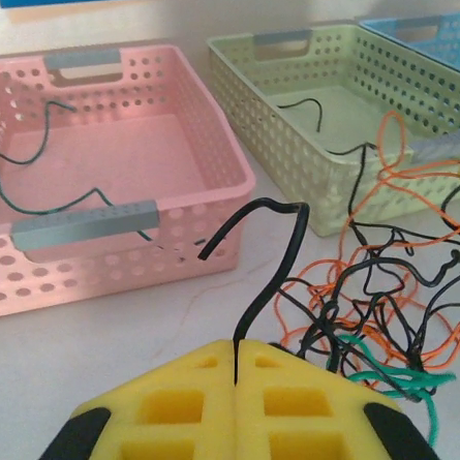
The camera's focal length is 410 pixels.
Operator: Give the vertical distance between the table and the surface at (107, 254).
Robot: 0.046 meters.
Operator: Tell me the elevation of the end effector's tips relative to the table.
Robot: 0.144 meters.
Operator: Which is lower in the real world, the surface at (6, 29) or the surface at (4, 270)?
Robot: The surface at (4, 270).
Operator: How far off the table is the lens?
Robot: 0.230 meters.
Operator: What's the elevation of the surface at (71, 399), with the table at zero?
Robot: 0.000 meters.
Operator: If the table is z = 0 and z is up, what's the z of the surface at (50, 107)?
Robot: 0.030 meters.
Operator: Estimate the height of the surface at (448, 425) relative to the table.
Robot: 0.000 meters.
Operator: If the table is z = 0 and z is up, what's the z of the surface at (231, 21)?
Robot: 0.089 meters.
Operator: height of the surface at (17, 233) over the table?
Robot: 0.083 meters.
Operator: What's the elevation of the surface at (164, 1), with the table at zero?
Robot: 0.119 meters.
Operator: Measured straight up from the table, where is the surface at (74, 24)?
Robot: 0.103 meters.
